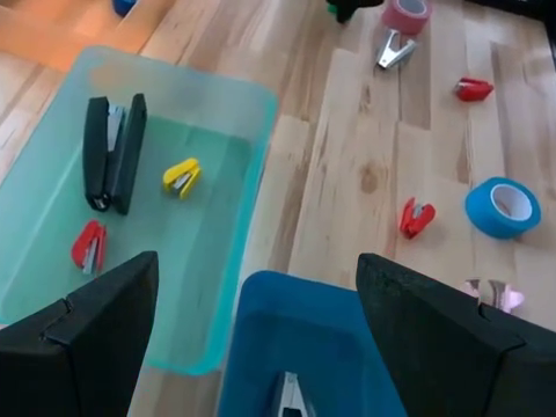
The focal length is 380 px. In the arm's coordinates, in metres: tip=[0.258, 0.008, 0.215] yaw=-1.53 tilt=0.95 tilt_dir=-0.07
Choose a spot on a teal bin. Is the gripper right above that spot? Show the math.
Teal bin: at (11, 272)
Where the gripper would land: (200, 394)
Offset right in the picture ~ -0.160 m
Offset up in the picture ~ 0.087 m
Picture right, in the arm's axes = (cos(yaw), sin(yaw)) = (cos(-1.53), sin(-1.53)) = (0.041, -0.999)
Picture up, in the arm's axes = (-sin(yaw), cos(yaw)) = (0.999, 0.041)
Move = offset right * picture right + offset up * picture up = -0.160 * (0.041, -0.999) + 0.087 * (0.999, 0.041) = (0.080, 0.163) m
New position = tip + move = (0.258, 0.008) + (0.080, 0.163) = (0.338, 0.171) m
Distance to move = sqrt(0.080**2 + 0.163**2) = 0.182 m
Lined up (within 0.02 m)? 0.182 >= 0.02, so no
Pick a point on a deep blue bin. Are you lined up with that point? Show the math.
Deep blue bin: at (301, 331)
Where the gripper would land: (200, 394)
Offset right in the picture ~ 0.083 m
Offset up in the picture ~ 0.049 m
Picture right, in the arm's axes = (cos(yaw), sin(yaw)) = (cos(-1.53), sin(-1.53)) = (0.041, -0.999)
Picture up, in the arm's axes = (-sin(yaw), cos(yaw)) = (0.999, 0.041)
Move = offset right * picture right + offset up * picture up = 0.083 * (0.041, -0.999) + 0.049 * (0.999, 0.041) = (0.052, -0.081) m
New position = tip + move = (0.258, 0.008) + (0.052, -0.081) = (0.310, -0.073) m
Distance to move = sqrt(0.052**2 + (-0.081)**2) = 0.096 m
Lined up (within 0.02 m)? 0.096 >= 0.02, so no
